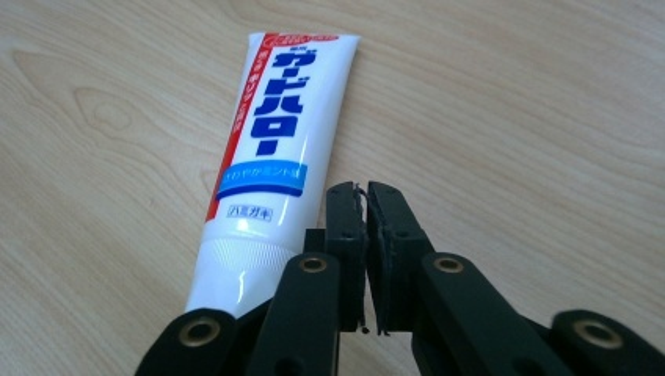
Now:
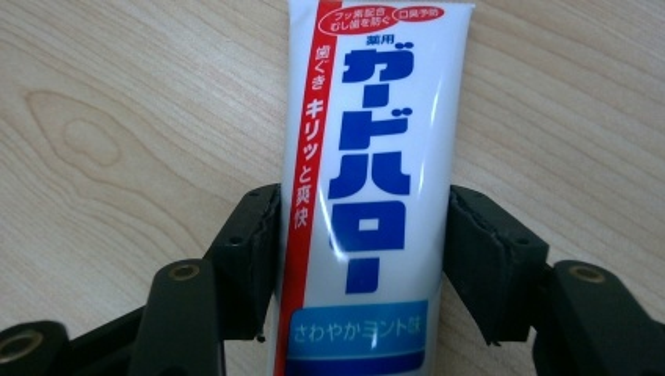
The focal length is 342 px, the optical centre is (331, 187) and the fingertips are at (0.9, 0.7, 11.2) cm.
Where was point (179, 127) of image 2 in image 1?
[173, 107]
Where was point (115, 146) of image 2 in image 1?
[128, 118]
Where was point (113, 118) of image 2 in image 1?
[130, 103]
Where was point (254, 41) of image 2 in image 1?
[227, 60]
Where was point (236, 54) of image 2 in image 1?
[215, 67]
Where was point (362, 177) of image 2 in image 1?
[275, 105]
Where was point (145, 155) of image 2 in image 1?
[147, 123]
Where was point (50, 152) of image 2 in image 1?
[83, 122]
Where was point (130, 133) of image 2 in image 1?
[140, 111]
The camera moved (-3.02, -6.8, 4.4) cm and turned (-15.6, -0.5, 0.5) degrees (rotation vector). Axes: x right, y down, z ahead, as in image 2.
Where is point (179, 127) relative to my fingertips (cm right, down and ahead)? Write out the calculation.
Same point in image 1: (173, 107)
Lens distortion: small
Without the rotation = (173, 107) rotated by (15.6, 0.5, -0.5) degrees = (158, 1)
Shift in y = 1 - 127 = -126 px
Pixels from centre = 1 - 187 = -186 px
Depth = (focal length * move down - pixels from centre * move ahead) / shift = (342 * (-6.8) - (-186) * 4.4) / (-126) = (-2325.6 - (-818.4)) / (-126) = -1507.2 / (-126) = 12.0 cm
Right of the camera = (x - centre x) * depth / focal length = (179 - 331) * 12.0 / 342 = -5.3 cm
Down from the camera = (y - centre y) * depth / focal length = (127 - 187) * 12.0 / 342 = -2.1 cm
From the fingertips = (right, down, depth) - fingertips = (-5.3, -2.1, 12.0) - (0.9, 0.7, 11.2) = (-6.2, -2.8, 0.8) cm
If I closed now, would that point be between the fingertips? no
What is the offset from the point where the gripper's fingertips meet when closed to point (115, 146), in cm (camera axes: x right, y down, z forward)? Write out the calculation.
Same point in image 1: (128, 118)
Lens distortion: small
Without the rotation = (128, 118) rotated by (15.6, 0.5, -0.5) degrees = (111, 15)
Shift in y = 15 - 146 = -131 px
Pixels from centre = 15 - 187 = -172 px
Depth = (focal length * move down - pixels from centre * move ahead) / shift = (342 * (-6.8) - (-172) * 4.4) / (-131) = (-2325.6 - (-756.8)) / (-131) = -1568.8 / (-131) = 12.0 cm
Right of the camera = (x - centre x) * depth / focal length = (115 - 331) * 12.0 / 342 = -7.6 cm
Down from the camera = (y - centre y) * depth / focal length = (146 - 187) * 12.0 / 342 = -1.4 cm
From the fingertips = (right, down, depth) - fingertips = (-7.6, -1.4, 12.0) - (0.9, 0.7, 11.2) = (-8.5, -2.1, 0.8) cm
If I closed now, would that point be between the fingertips? no
